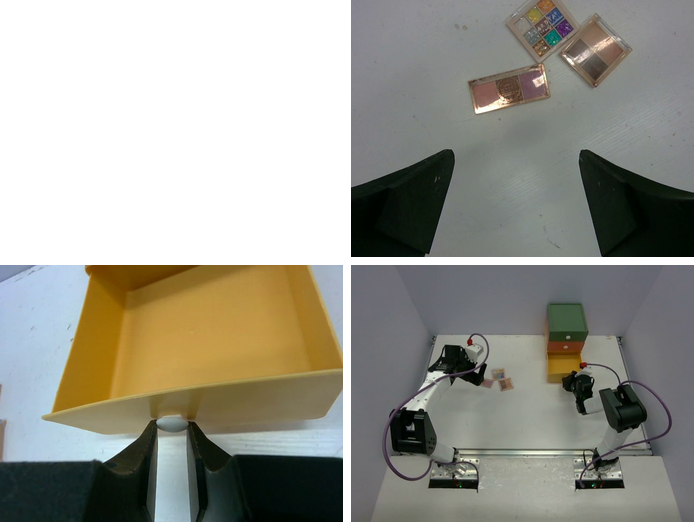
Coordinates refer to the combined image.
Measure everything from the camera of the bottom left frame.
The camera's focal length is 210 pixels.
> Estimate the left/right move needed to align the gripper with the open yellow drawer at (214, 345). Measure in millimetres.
Right by 42 mm.
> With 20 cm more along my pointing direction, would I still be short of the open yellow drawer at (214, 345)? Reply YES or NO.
NO.
